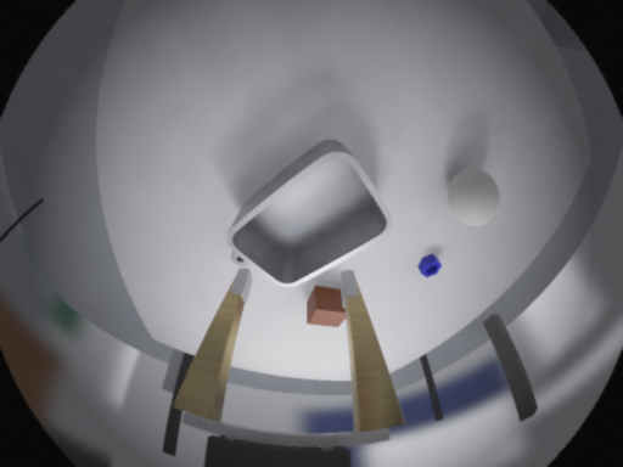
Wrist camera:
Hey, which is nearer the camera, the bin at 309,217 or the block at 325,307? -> the bin
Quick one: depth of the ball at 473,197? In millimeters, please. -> approx. 159 mm
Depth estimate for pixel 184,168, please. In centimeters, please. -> approx. 19.3 cm
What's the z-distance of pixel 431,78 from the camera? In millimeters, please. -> approx. 140 mm
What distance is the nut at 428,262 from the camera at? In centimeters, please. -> approx. 26.7 cm
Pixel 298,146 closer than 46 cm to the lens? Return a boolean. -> true
